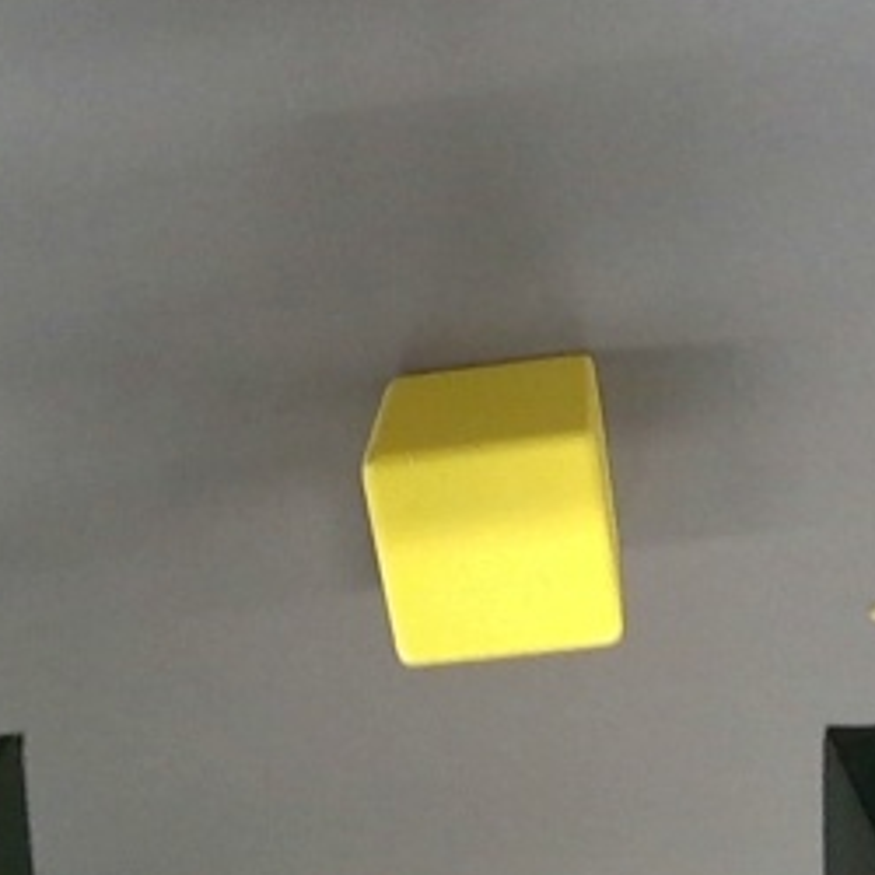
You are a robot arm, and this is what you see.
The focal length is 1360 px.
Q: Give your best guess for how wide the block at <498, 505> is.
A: approx. 2.0 inches
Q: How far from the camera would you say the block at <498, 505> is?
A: approx. 11.1 inches
